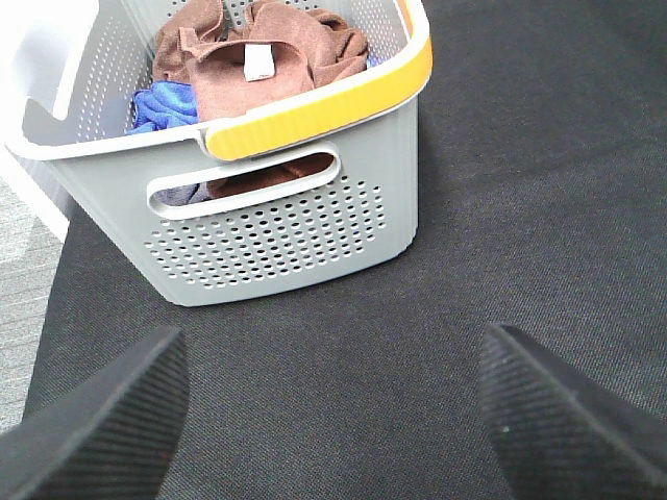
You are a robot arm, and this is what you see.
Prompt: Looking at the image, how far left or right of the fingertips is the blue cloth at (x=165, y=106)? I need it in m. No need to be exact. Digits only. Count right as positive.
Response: -0.15

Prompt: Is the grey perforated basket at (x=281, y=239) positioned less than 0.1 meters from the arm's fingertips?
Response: no

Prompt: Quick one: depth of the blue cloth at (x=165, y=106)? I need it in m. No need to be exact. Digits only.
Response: 0.49

